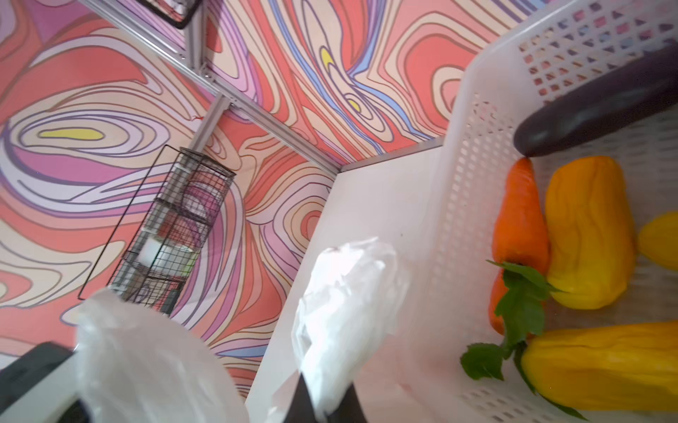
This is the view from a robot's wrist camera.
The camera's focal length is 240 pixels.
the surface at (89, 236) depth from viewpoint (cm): 52.2
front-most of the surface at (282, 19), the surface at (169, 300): surface at (282, 19)
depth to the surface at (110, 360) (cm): 10.9
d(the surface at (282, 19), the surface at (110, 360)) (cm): 46.7
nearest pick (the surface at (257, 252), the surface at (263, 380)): surface at (263, 380)
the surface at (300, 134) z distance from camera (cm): 71.4
